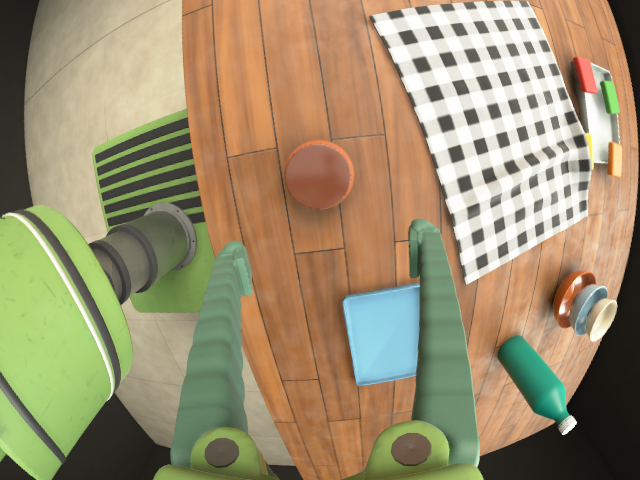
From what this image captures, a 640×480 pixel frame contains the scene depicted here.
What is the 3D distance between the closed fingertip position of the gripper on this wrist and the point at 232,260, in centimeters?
8.3

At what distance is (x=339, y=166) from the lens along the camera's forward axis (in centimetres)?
31.6

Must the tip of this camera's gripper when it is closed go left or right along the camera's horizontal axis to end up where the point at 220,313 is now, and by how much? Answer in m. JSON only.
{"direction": "left", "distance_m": 0.057}

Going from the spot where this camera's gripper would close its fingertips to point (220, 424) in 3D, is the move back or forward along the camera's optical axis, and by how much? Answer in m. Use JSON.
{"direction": "back", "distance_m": 0.173}

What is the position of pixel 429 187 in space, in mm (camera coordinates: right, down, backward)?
(169, -81, -381)

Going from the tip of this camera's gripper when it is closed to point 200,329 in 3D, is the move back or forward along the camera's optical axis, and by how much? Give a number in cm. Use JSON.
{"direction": "back", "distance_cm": 12.4}

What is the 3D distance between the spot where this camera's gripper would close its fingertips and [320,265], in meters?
0.19

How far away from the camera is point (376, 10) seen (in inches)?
11.73

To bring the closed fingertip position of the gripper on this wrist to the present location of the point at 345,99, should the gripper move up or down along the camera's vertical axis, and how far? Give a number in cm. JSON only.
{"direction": "up", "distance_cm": 21.3}

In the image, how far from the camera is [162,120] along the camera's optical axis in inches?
22.54

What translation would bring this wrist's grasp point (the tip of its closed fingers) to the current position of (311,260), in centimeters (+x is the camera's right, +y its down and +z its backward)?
(-2.1, 2.3, -19.0)

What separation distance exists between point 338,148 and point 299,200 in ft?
0.29

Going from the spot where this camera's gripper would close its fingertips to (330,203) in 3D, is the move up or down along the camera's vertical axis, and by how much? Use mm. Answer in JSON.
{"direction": "up", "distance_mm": 55}

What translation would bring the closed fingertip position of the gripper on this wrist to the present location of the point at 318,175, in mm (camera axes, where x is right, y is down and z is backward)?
(-9, -89, -87)

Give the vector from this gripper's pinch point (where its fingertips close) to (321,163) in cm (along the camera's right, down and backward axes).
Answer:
(-0.5, -10.3, -8.3)

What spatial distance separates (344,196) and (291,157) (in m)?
0.09

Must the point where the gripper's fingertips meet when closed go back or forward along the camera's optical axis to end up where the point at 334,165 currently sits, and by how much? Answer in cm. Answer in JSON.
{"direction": "forward", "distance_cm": 8.3}

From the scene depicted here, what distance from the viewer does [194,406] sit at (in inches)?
2.61

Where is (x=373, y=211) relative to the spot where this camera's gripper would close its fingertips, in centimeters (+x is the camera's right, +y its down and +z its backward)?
(7.4, -5.3, -16.3)

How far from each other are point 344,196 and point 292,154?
0.09 meters
